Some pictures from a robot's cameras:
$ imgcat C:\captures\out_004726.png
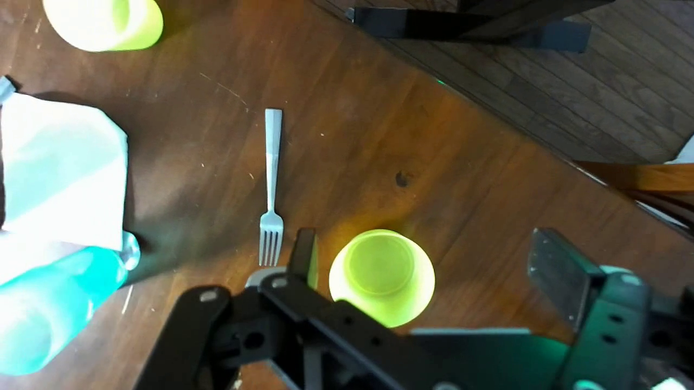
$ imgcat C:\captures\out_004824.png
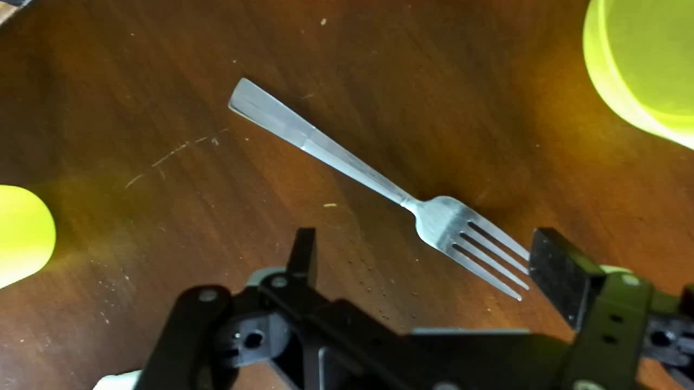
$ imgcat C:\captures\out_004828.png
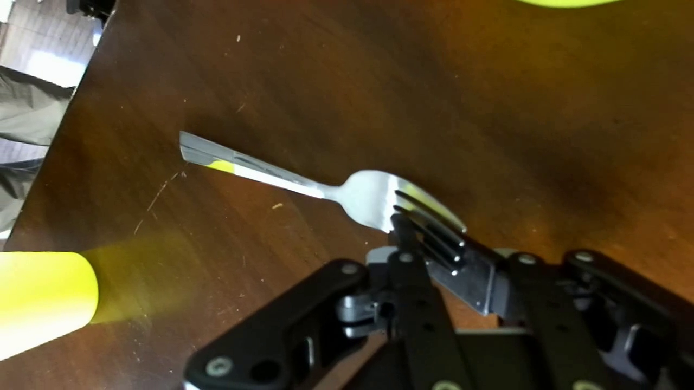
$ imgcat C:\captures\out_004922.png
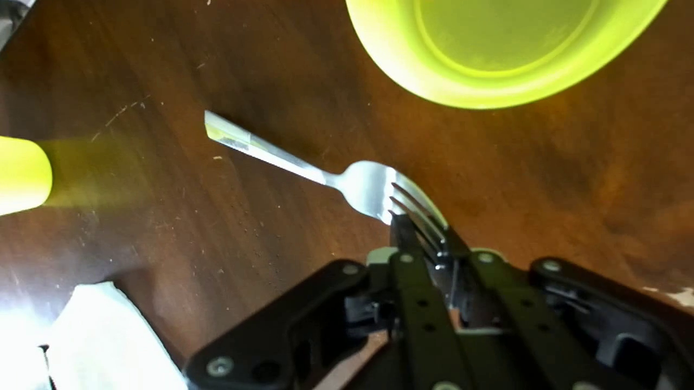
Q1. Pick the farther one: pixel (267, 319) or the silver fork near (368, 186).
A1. As for pixel (267, 319) and the silver fork near (368, 186), the farther away is the silver fork near (368, 186).

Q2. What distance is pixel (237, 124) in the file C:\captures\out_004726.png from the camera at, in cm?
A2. Along the camera's viewing axis, pixel (237, 124) in the file C:\captures\out_004726.png is 45.9 centimetres out.

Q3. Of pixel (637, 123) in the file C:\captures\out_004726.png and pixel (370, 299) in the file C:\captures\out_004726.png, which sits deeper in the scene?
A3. From the camera's viewpoint, the farther of pixel (637, 123) in the file C:\captures\out_004726.png and pixel (370, 299) in the file C:\captures\out_004726.png is pixel (637, 123) in the file C:\captures\out_004726.png.

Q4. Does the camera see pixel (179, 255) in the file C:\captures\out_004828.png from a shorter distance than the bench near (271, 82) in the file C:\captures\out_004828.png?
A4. No

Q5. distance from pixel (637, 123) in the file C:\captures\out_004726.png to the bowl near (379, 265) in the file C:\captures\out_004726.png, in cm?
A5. Measured point to point, pixel (637, 123) in the file C:\captures\out_004726.png and the bowl near (379, 265) in the file C:\captures\out_004726.png are 114.1 centimetres apart.

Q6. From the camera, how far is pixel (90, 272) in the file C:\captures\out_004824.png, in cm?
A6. The camera is separated from pixel (90, 272) in the file C:\captures\out_004824.png by 25.1 centimetres.

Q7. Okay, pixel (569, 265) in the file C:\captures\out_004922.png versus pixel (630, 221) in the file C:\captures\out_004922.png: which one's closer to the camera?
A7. From the camera's viewpoint, the closer of pixel (569, 265) in the file C:\captures\out_004922.png and pixel (630, 221) in the file C:\captures\out_004922.png is pixel (569, 265) in the file C:\captures\out_004922.png.

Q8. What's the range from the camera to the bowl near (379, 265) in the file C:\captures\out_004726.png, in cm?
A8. Measured from the camera, the bowl near (379, 265) in the file C:\captures\out_004726.png is 50.0 centimetres away.

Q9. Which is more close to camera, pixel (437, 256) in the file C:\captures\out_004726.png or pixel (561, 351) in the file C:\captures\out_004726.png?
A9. Depth-wise, of pixel (437, 256) in the file C:\captures\out_004726.png and pixel (561, 351) in the file C:\captures\out_004726.png, the nearer is pixel (561, 351) in the file C:\captures\out_004726.png.

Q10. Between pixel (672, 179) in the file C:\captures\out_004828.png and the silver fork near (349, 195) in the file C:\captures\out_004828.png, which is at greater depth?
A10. From the camera's viewpoint, the farther of pixel (672, 179) in the file C:\captures\out_004828.png and the silver fork near (349, 195) in the file C:\captures\out_004828.png is the silver fork near (349, 195) in the file C:\captures\out_004828.png.

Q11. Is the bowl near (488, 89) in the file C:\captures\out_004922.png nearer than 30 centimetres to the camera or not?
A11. Yes

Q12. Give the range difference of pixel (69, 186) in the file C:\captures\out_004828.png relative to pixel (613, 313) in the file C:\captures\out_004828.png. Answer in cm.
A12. Relative to pixel (613, 313) in the file C:\captures\out_004828.png, pixel (69, 186) in the file C:\captures\out_004828.png is further back by 21.1 centimetres.

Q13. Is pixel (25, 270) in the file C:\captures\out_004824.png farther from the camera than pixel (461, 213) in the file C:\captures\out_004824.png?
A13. Yes

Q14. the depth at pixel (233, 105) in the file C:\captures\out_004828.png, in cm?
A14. By my estimate, pixel (233, 105) in the file C:\captures\out_004828.png is 22.9 centimetres from the camera.

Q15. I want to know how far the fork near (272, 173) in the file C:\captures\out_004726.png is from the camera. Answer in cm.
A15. The range from the camera to the fork near (272, 173) in the file C:\captures\out_004726.png is 47.1 centimetres.

